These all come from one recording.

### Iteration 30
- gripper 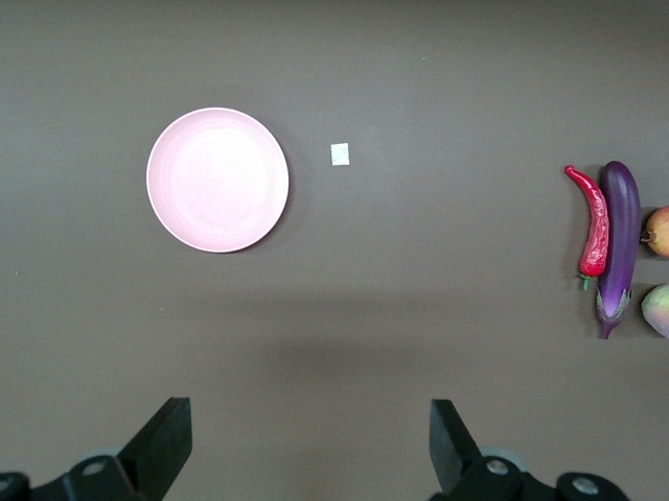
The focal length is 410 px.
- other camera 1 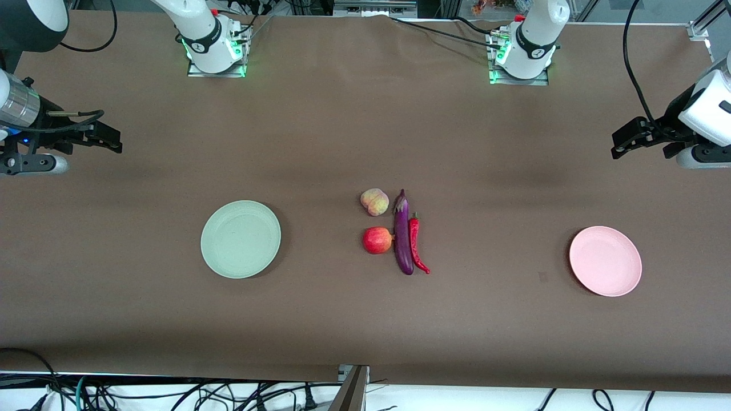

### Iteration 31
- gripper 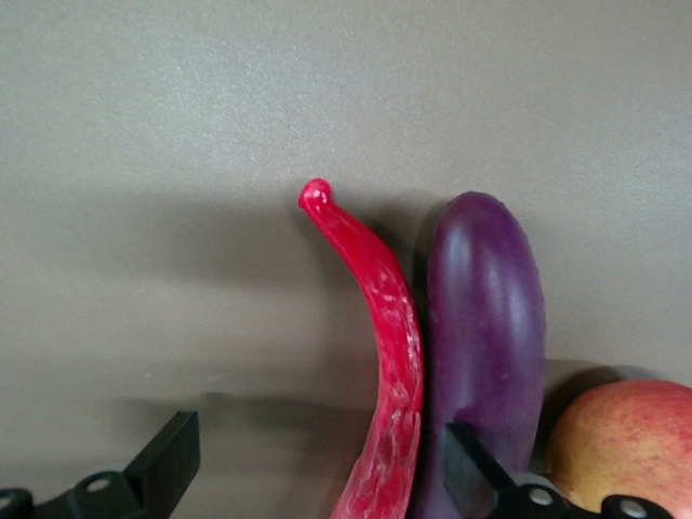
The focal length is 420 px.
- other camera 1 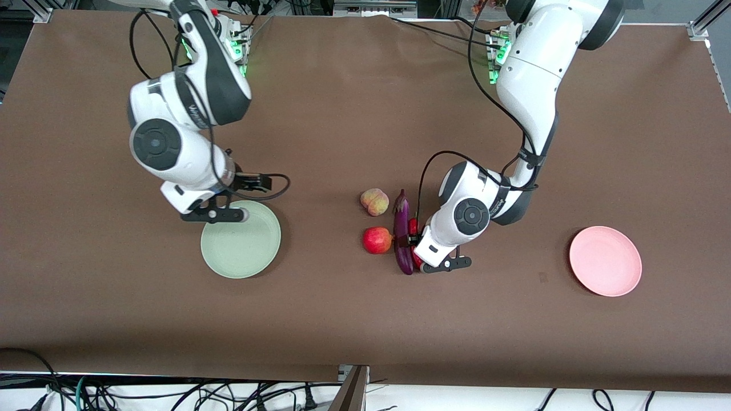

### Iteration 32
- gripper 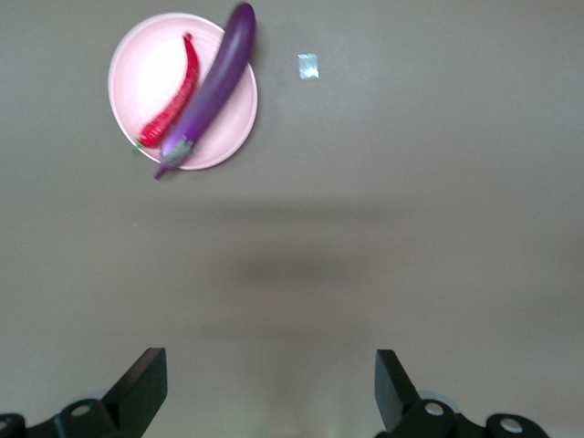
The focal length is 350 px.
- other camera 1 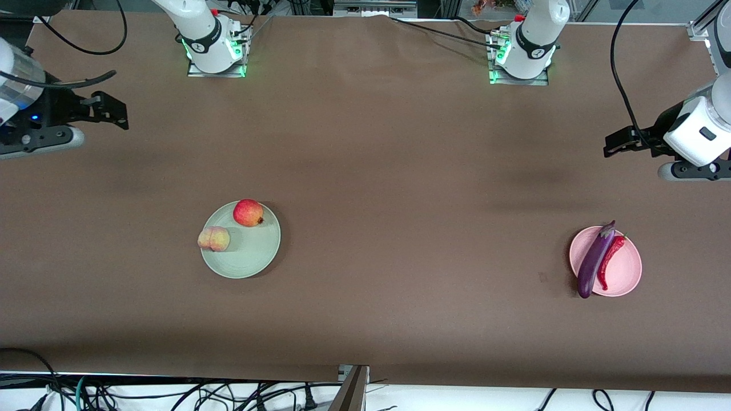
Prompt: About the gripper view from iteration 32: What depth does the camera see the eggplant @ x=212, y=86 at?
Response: Around 43.8 centimetres

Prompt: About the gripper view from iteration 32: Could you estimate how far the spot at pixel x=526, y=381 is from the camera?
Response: Around 59.4 centimetres

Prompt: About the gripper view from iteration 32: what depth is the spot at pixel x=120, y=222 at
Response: Around 53.9 centimetres

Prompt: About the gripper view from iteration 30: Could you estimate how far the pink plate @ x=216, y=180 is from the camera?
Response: Around 57.5 centimetres

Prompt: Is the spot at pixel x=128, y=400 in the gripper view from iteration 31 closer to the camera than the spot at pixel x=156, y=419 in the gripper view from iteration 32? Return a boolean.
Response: True

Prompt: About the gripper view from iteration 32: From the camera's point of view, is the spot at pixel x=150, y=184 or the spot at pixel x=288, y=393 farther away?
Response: The spot at pixel x=288, y=393

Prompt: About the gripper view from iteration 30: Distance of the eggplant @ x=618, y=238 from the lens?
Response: Around 54.7 centimetres

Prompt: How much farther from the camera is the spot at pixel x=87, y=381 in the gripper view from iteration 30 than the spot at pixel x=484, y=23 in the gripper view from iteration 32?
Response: 14.6 centimetres

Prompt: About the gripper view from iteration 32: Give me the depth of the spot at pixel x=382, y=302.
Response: Around 56.4 centimetres

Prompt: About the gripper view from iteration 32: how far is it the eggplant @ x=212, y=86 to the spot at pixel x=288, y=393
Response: Around 50.1 centimetres

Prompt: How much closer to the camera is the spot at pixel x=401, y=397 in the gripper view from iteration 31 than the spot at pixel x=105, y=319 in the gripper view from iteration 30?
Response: 45.5 centimetres

